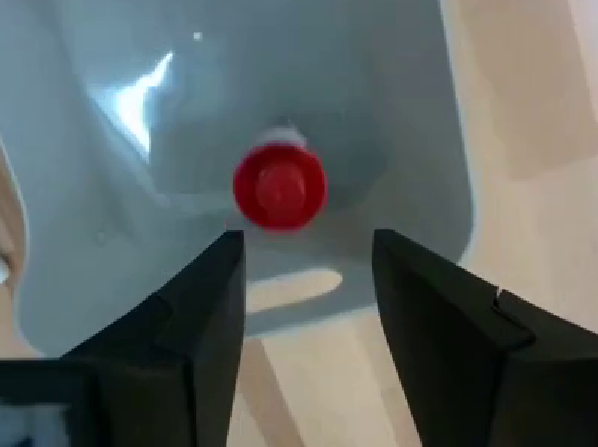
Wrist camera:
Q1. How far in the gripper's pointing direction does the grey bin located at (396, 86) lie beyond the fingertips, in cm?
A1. Approximately 8.5 centimeters.

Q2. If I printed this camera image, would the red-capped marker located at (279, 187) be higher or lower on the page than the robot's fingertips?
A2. Higher.

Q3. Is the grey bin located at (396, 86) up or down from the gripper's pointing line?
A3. Up.

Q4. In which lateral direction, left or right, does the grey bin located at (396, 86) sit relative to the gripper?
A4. Right.

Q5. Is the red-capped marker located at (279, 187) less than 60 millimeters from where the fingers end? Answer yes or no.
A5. Yes.

